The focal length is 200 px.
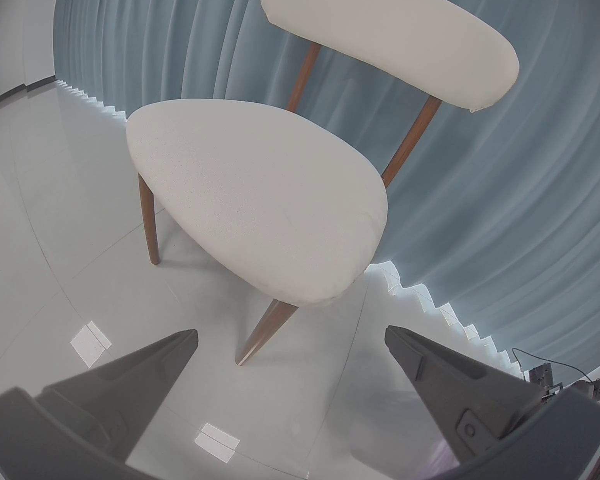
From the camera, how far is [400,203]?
0.642m

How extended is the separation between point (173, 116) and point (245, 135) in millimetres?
110

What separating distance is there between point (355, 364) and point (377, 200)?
20.70 inches

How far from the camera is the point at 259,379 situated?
443 mm

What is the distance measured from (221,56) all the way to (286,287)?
73.2 centimetres

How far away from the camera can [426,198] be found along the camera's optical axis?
0.549 meters

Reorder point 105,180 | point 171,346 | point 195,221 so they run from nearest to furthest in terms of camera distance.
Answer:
point 171,346 → point 195,221 → point 105,180

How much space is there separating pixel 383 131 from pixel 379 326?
645mm

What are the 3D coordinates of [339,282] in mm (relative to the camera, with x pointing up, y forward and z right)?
(-36, 168, 33)

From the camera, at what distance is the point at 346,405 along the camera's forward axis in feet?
1.532

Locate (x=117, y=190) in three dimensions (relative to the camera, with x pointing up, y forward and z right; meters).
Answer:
(0.187, 0.577, -0.697)

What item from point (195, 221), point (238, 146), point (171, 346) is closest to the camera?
point (171, 346)

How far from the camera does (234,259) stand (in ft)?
0.487

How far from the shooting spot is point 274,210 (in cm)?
18.3

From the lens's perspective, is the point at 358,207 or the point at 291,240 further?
the point at 358,207

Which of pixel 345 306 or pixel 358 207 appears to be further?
pixel 345 306

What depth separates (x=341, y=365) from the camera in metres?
0.539

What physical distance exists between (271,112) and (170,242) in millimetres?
488

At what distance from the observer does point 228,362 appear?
0.439 metres

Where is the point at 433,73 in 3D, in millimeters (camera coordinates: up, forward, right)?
(268, 231, 223)

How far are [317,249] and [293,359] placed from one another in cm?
46.3

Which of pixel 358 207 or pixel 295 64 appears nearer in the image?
pixel 358 207

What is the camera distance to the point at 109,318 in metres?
0.365
